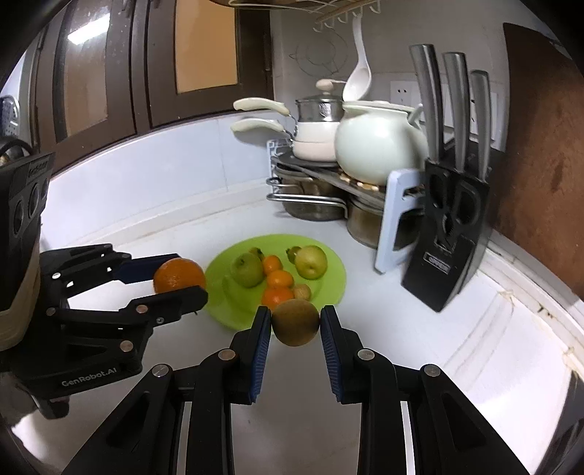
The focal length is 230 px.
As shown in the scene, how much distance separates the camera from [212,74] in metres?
0.447

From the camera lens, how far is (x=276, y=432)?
16.8 centimetres

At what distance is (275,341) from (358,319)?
113 mm

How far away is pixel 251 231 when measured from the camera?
48.8cm

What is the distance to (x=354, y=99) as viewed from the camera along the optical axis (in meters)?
0.344

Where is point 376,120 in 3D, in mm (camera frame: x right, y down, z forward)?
(112, -180, 258)

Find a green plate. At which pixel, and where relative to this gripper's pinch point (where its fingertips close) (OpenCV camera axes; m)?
[329,285], offset (0.047, 0.013, 0.189)

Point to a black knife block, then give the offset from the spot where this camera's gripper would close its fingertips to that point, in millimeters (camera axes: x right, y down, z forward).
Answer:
(449, 227), offset (188, -66, 99)

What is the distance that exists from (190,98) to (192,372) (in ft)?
2.084

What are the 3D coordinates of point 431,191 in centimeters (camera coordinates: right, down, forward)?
(16.1, -7.0, 22.4)

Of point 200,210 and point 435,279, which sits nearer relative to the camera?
point 435,279

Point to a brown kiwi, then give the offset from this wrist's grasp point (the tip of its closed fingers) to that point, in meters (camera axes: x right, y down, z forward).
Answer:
(296, 322), offset (-0.001, 0.001, -0.014)

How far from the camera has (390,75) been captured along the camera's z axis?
36.2 centimetres

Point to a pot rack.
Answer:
(329, 183)

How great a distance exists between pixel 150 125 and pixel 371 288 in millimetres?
642

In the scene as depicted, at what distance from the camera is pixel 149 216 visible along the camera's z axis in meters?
0.492

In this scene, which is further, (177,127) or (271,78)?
(271,78)

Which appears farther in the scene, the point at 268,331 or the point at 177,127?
the point at 177,127

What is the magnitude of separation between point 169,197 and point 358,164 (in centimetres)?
46.3

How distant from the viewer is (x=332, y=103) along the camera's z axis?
0.384 m

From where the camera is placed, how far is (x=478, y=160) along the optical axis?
0.153 meters
